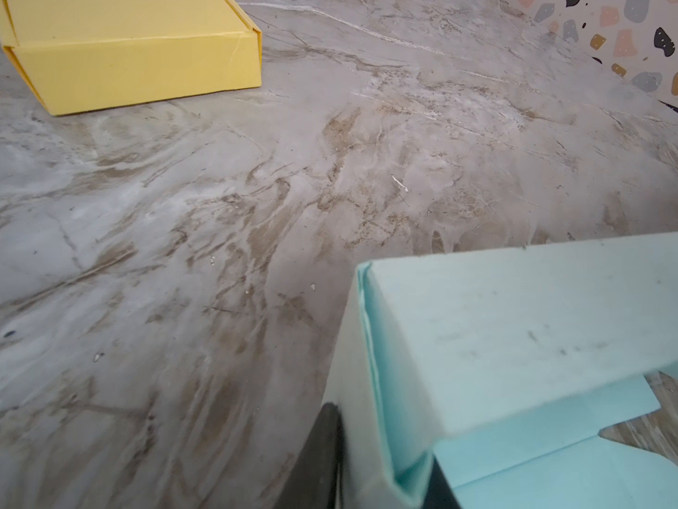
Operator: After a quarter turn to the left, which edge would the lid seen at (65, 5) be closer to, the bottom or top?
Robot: bottom
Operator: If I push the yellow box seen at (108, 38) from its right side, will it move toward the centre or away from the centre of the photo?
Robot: away from the centre
